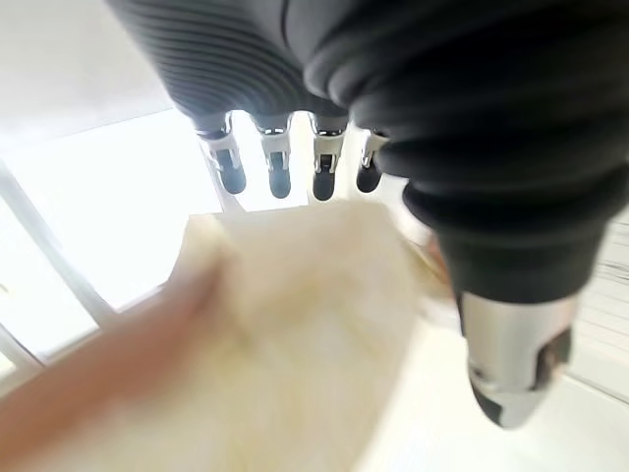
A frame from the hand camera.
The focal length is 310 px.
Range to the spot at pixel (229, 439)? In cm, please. 24.1 cm
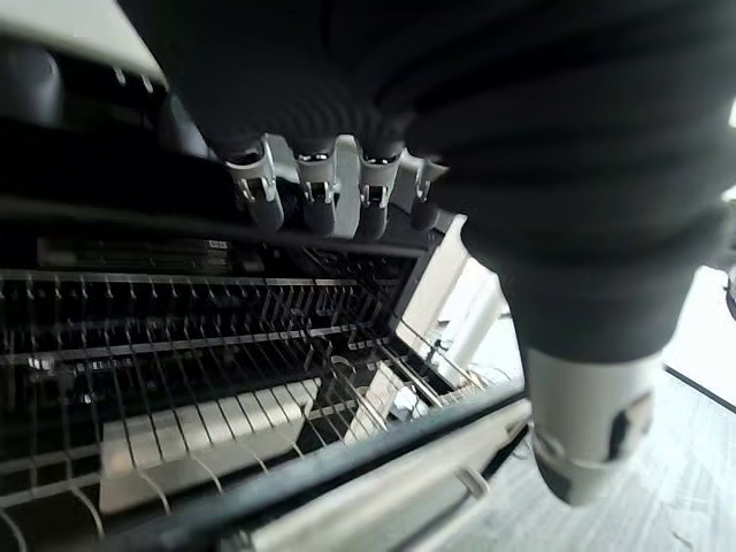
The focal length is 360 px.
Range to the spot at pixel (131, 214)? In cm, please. 29.8 cm
